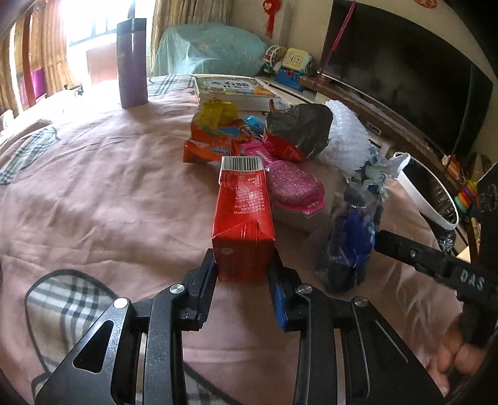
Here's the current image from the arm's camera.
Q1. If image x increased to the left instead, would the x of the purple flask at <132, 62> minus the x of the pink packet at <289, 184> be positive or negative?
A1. Positive.

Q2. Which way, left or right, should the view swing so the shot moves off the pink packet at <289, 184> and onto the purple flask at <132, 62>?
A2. Left.

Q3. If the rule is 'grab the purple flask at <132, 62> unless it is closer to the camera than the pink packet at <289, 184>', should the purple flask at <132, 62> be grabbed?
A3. Yes.

